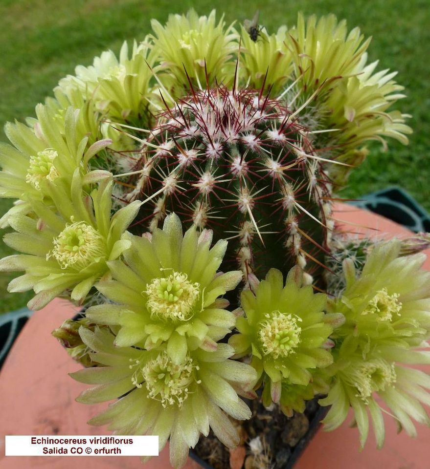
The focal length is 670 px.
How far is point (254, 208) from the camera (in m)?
0.158
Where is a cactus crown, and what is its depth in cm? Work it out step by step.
Pixel: (237, 178)
Edges: (157, 123), (324, 236)
Apparent size = √((324 - 157)² + (236 - 123)²) = 202 px
Actual size ≈ 4.9 cm
Depth = focal length · actual size / apparent size = 670 · 4.9 / 202 = 16.3 cm
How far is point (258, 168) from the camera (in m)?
0.158
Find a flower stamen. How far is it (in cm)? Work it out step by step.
Pixel: (172, 297)
Edges: (146, 302), (199, 292)
Apparent size = √((199 - 146)² + (302 - 292)²) = 54 px
Actual size ≈ 1.2 cm
Depth = focal length · actual size / apparent size = 670 · 1.2 / 54 = 14.9 cm
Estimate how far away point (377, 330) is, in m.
0.154
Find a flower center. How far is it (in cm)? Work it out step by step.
Pixel: (78, 246)
Edges: (46, 256), (103, 240)
Apparent size = √((103 - 46)² + (256 - 240)²) = 59 px
Actual size ≈ 1.3 cm
Depth = focal length · actual size / apparent size = 670 · 1.3 / 59 = 14.8 cm
